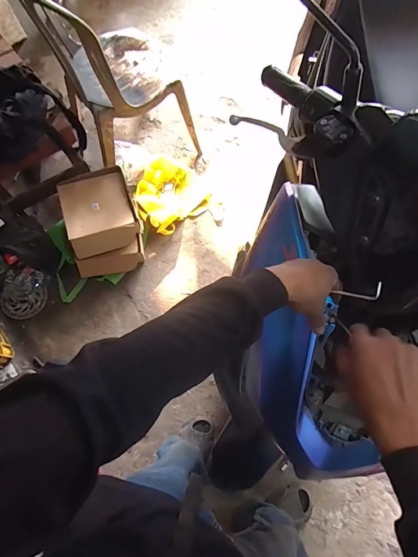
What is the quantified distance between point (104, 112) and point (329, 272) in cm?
113.9

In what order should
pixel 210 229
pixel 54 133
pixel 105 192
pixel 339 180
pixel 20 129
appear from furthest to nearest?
1. pixel 210 229
2. pixel 105 192
3. pixel 54 133
4. pixel 20 129
5. pixel 339 180

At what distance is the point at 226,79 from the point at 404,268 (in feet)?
5.998

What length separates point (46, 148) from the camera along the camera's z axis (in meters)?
1.211

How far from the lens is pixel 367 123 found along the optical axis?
0.419 m

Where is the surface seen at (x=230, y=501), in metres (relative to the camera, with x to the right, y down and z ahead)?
(0.078, 0.795, 1.189)

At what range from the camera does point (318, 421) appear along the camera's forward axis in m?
0.543

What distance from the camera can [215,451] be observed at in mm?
817

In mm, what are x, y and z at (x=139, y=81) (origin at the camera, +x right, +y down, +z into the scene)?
(-268, -764, 1290)

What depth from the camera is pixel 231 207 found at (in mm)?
1542

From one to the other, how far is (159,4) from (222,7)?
39.6cm

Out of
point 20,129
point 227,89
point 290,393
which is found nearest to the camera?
point 290,393

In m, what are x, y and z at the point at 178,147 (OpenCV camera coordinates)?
(-0.155, -0.657, 1.672)

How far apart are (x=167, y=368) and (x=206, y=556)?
243 millimetres

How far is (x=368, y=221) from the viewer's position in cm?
41.9

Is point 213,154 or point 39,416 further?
point 213,154

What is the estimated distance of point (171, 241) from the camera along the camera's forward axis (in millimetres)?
1485

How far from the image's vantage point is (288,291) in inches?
15.14

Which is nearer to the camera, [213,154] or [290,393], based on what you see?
[290,393]

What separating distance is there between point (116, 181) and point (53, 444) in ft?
4.164

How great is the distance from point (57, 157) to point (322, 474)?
1.657m

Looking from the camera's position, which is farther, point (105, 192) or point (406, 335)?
point (105, 192)

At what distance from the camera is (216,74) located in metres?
1.869
